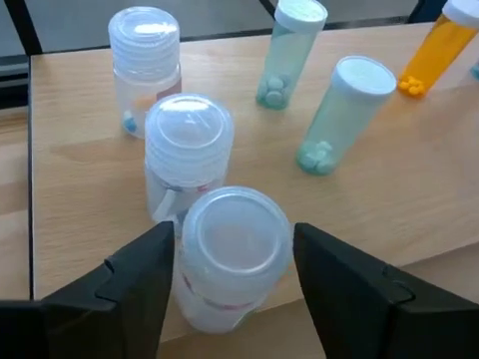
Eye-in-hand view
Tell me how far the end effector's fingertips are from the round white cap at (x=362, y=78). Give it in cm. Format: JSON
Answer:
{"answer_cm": 9}
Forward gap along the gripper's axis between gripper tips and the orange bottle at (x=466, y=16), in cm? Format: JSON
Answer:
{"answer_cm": 11}
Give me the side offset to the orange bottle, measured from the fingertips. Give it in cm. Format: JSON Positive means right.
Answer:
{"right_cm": 14}
